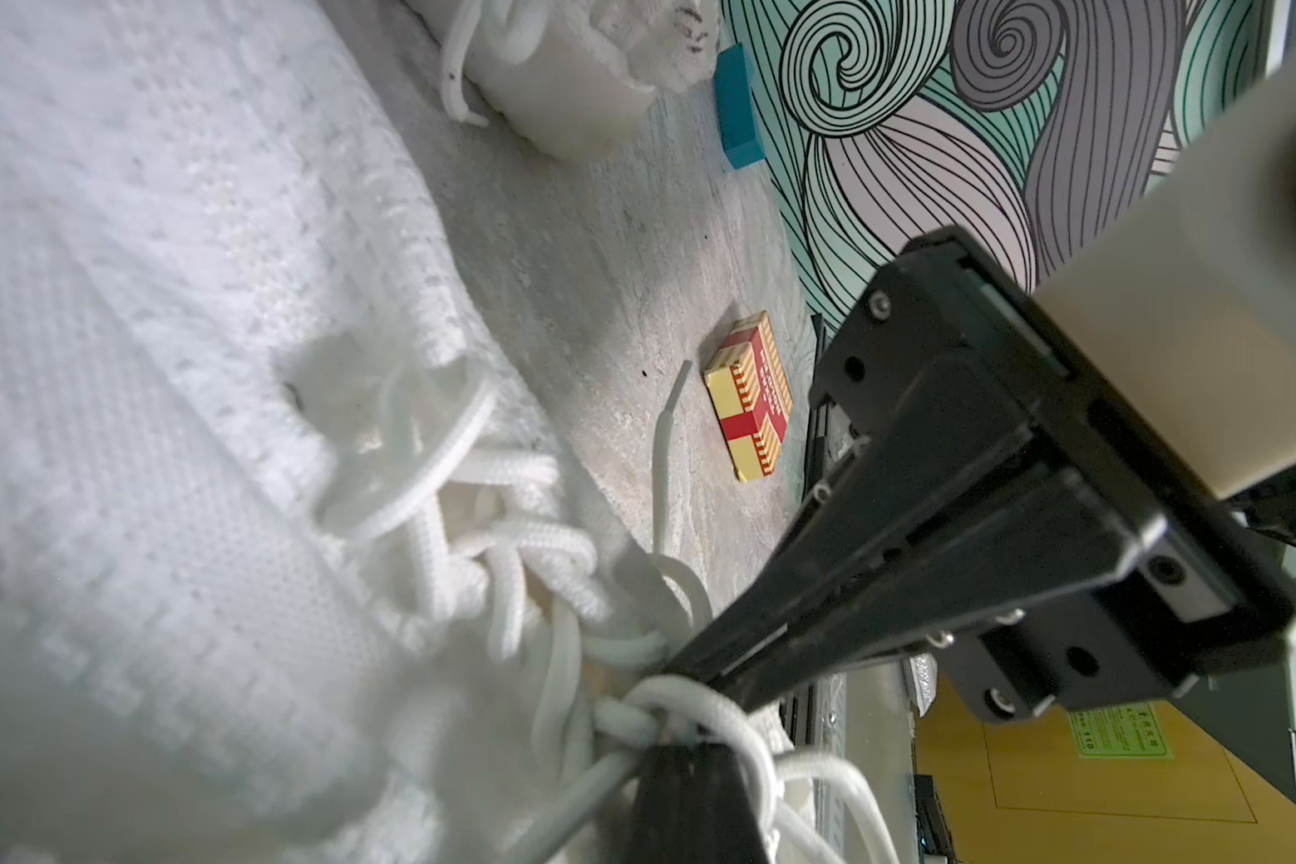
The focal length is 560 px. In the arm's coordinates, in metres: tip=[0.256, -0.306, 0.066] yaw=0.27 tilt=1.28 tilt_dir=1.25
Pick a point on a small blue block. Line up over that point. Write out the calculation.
Small blue block: at (736, 115)
Going straight down, the gripper lands at: (690, 772)
Error right in the picture ≈ 0.161 m
Error up in the picture ≈ 0.399 m
Picture right, in the arm's axes = (cos(yaw), sin(yaw)) = (cos(0.27), sin(0.27)) = (0.964, 0.267)
Picture up, in the arm's axes = (-sin(yaw), cos(yaw)) = (-0.267, 0.964)
Move = error right × picture right + error up × picture up = 0.161 × (0.964, 0.267) + 0.399 × (-0.267, 0.964) = (0.049, 0.428) m
New position = tip + move = (0.256, -0.306) + (0.049, 0.428) = (0.305, 0.122) m
Distance to move = √(0.049² + 0.428²) = 0.431 m
Lined up to begin with (within 0.02 m)? 0.431 ≥ 0.02, so no
